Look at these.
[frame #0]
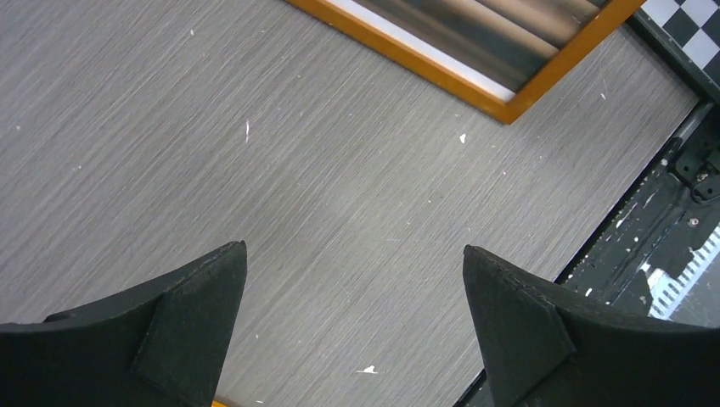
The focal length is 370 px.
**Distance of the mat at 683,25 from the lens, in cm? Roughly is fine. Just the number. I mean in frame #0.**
43

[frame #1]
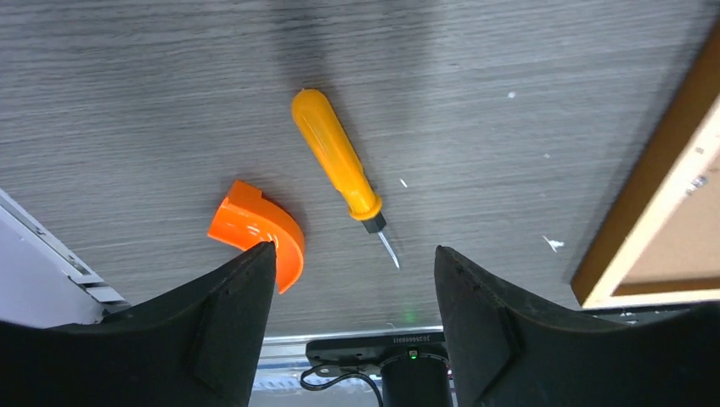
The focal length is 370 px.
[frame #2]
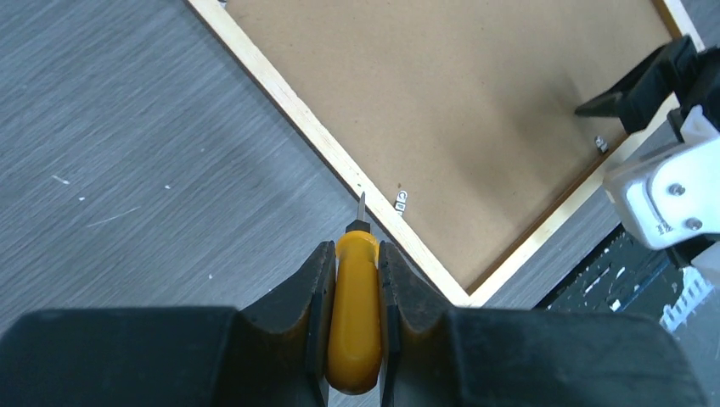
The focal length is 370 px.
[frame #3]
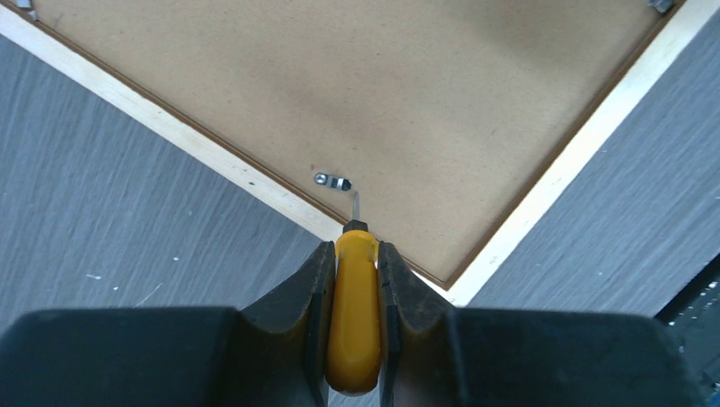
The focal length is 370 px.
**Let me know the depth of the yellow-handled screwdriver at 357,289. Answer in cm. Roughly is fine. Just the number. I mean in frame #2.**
11

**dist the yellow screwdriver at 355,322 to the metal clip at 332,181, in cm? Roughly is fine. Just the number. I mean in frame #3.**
13

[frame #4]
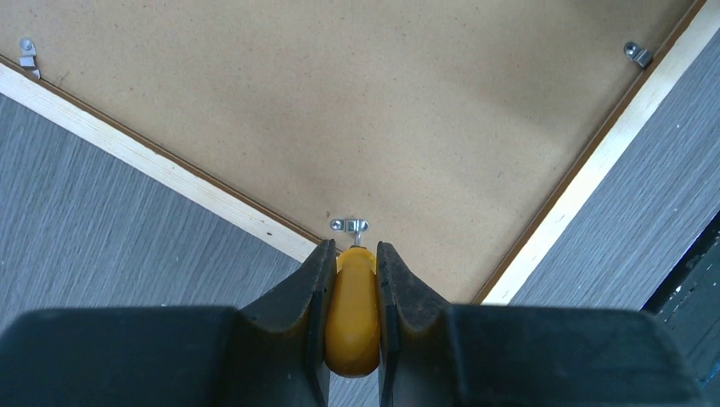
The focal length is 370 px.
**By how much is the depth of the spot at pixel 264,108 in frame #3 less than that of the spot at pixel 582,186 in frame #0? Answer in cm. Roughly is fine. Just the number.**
22

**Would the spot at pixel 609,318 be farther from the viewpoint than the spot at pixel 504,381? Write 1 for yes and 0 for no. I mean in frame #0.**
0

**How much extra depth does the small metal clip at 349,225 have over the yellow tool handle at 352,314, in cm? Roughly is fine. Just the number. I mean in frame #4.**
13

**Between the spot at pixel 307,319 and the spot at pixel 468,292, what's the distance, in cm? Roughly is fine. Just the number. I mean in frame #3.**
18

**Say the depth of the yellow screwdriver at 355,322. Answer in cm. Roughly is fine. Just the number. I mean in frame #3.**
10

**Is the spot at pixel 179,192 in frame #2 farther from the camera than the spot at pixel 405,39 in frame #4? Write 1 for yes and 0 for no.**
1

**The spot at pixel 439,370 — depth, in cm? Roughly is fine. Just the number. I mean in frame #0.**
41

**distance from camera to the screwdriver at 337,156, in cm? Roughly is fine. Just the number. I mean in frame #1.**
17

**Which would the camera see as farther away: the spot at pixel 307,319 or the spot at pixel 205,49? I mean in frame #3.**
spot at pixel 205,49

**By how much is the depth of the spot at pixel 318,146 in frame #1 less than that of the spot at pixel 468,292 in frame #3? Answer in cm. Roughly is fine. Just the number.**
6

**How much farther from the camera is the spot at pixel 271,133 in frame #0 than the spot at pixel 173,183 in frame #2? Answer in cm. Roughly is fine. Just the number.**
13

